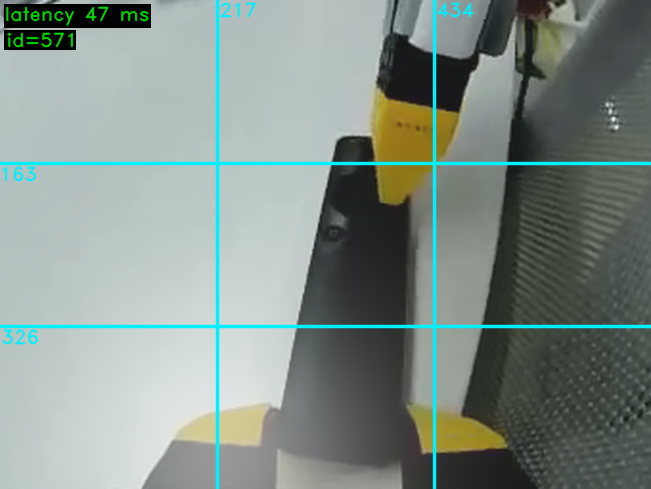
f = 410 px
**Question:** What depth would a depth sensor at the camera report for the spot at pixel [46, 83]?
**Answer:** I'd say 333 mm.

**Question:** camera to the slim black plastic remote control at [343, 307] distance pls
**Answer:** Depth: 143 mm.

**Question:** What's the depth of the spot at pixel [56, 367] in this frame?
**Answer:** Somewhere near 144 mm.

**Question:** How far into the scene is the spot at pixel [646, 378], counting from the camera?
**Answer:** About 91 mm.

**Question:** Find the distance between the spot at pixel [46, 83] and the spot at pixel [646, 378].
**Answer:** Approximately 511 mm.

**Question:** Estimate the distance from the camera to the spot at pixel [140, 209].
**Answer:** It's 201 mm away.

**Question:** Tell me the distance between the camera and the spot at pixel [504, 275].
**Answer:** The spot at pixel [504, 275] sits about 181 mm away.

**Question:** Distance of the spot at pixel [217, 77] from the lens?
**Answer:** About 289 mm from the camera.

